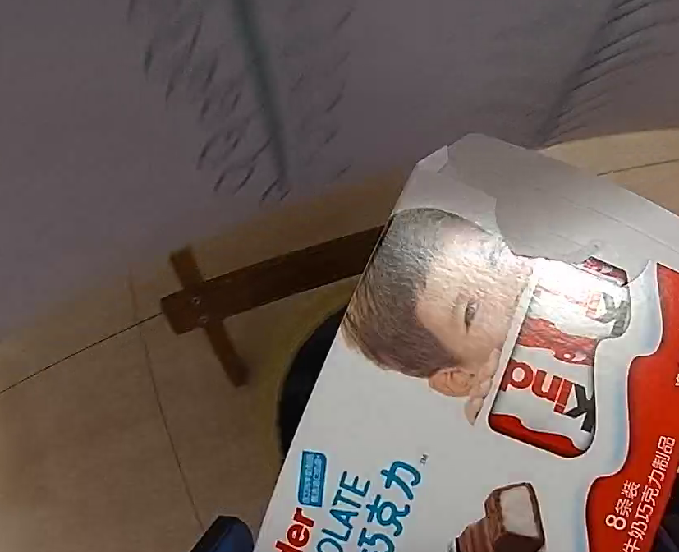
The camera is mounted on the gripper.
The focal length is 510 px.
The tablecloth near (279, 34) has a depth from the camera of 9.0 cm.
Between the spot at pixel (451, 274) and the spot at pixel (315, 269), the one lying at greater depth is the spot at pixel (315, 269).
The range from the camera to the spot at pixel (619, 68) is 12.0 cm.
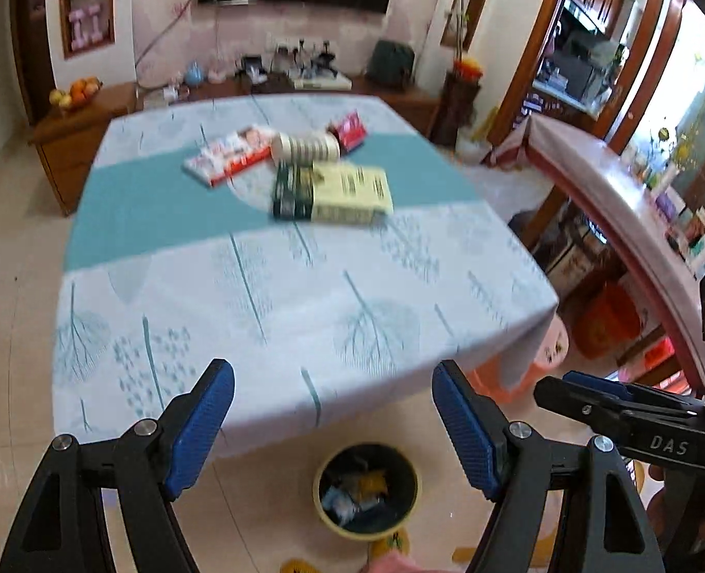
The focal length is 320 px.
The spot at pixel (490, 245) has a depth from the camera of 45.5 cm.
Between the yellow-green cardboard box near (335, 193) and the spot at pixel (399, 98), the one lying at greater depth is the spot at pixel (399, 98).
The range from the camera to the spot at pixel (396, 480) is 68.5 cm.
